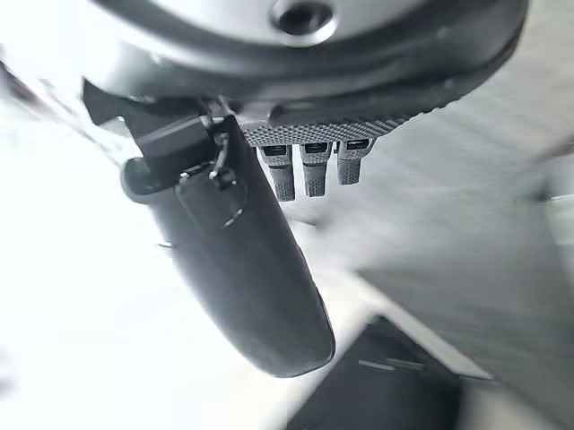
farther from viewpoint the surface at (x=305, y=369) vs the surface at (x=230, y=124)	the surface at (x=305, y=369)
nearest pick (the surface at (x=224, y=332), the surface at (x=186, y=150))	the surface at (x=186, y=150)
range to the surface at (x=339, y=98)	62 mm
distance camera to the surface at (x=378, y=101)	62 mm
